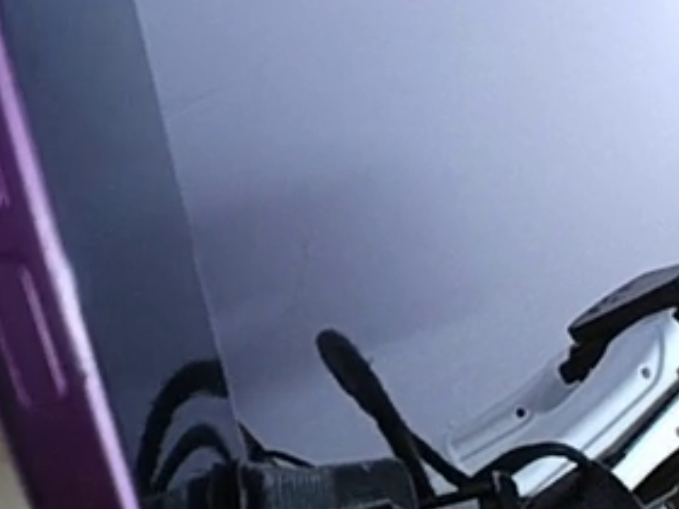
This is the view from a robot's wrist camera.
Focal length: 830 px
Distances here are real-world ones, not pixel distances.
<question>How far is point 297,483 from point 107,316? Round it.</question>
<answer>About 6 centimeters apart.</answer>
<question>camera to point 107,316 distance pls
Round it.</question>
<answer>Close to 7 centimeters.</answer>
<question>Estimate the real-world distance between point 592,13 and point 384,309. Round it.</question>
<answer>Straight line: 32 centimeters.</answer>
